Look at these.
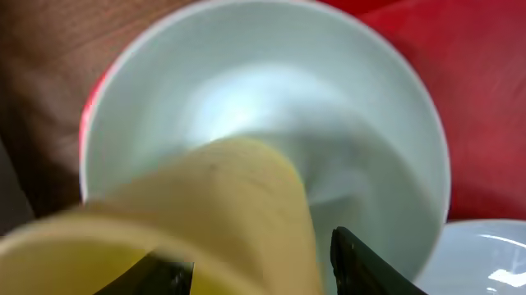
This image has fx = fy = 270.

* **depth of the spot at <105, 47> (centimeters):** 13.7
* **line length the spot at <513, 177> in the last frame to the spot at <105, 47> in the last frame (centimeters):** 21.1
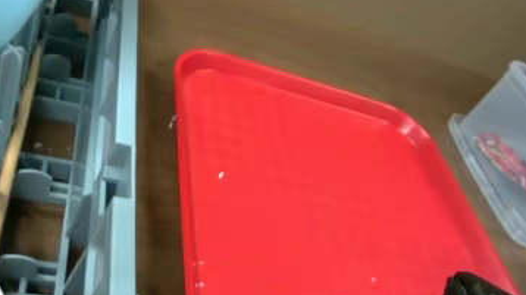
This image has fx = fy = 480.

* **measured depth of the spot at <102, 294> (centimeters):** 16.7
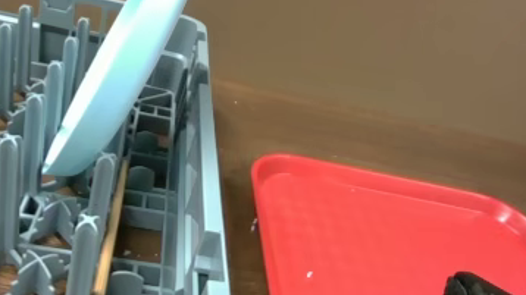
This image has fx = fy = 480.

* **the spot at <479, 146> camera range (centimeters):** 67.9
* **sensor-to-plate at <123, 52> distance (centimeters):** 22.6
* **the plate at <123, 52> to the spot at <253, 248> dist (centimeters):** 19.7
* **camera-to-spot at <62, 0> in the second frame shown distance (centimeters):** 39.6
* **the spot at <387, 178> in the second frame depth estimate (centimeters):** 47.0
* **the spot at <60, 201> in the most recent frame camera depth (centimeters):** 29.5
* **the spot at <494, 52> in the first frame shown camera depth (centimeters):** 11.8
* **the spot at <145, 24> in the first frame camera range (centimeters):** 13.3
